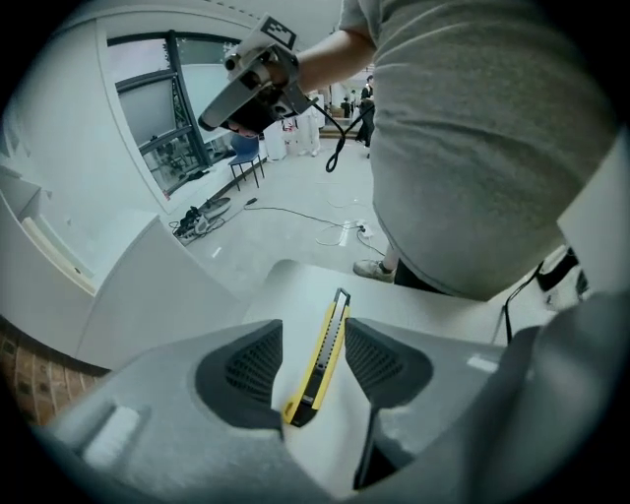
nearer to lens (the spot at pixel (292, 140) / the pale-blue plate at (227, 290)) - not in view
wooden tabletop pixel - not in the image
the spot at pixel (296, 172) vs the spot at pixel (345, 386) nearer - the spot at pixel (345, 386)
Euclidean distance the spot at pixel (290, 228) to the spot at pixel (185, 277) - 0.96 metres
